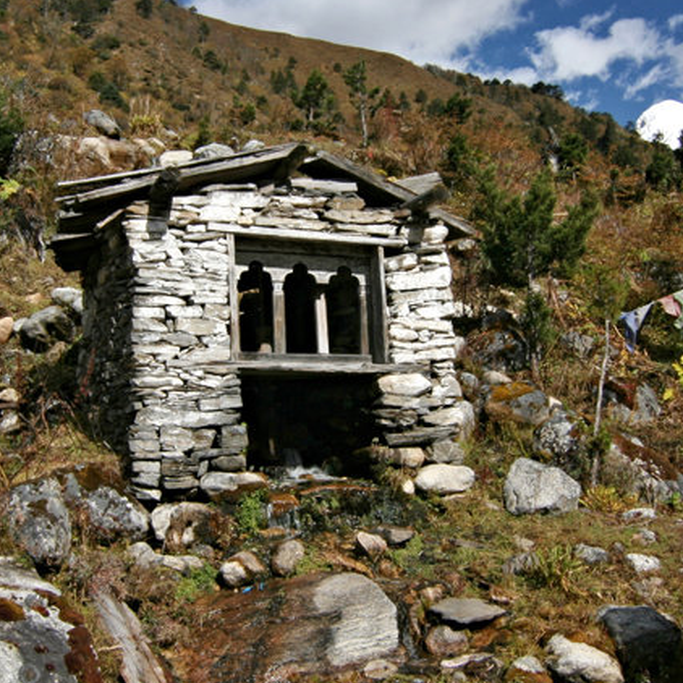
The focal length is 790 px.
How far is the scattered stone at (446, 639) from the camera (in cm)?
598.8
